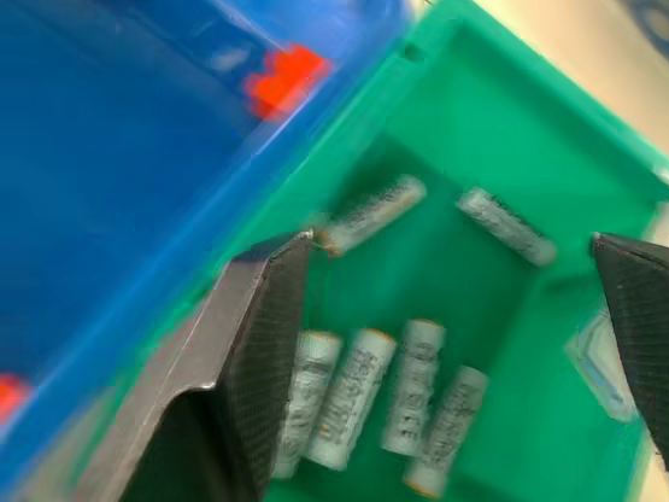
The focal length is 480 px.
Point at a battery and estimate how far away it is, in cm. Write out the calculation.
Position in the image: (350, 400)
Edges: (321, 464), (379, 330)
Size in the image = √((379 - 321)² + (464 - 330)²) = 146 px
Real size ≈ 5.3 cm
Distance from the camera = focal length · real size / size in the image = 480 · 5.3 / 146 = 17.4 cm
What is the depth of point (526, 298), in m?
0.223
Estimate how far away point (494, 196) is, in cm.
22.0
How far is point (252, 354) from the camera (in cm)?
6.5
